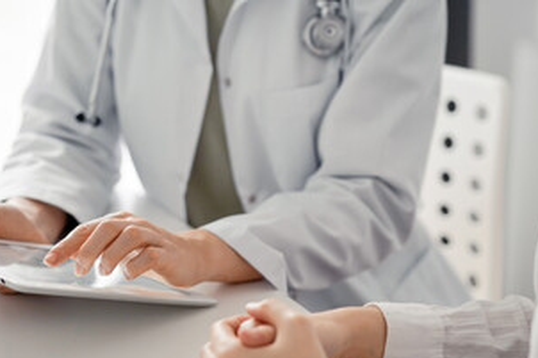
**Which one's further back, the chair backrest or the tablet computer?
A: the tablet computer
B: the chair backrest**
B

